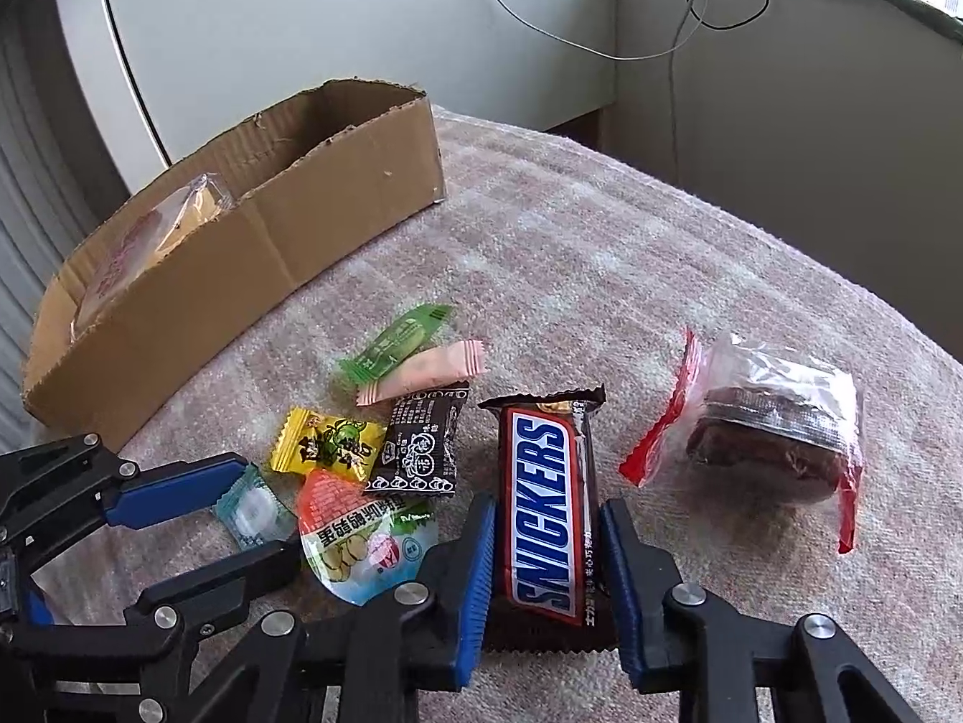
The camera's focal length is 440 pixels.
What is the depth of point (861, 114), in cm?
34.3
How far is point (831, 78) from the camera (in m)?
0.339
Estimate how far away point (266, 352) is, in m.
0.173
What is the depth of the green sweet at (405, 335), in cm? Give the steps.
Actual span ≈ 4.9 cm
Edge pixels: (347, 378), (449, 305)
Span in the image = √((449 − 347)² + (378 − 305)²) = 125 px
Depth = focal length × actual span ÷ span in the image = 440 × 4.9 ÷ 125 = 17.2 cm
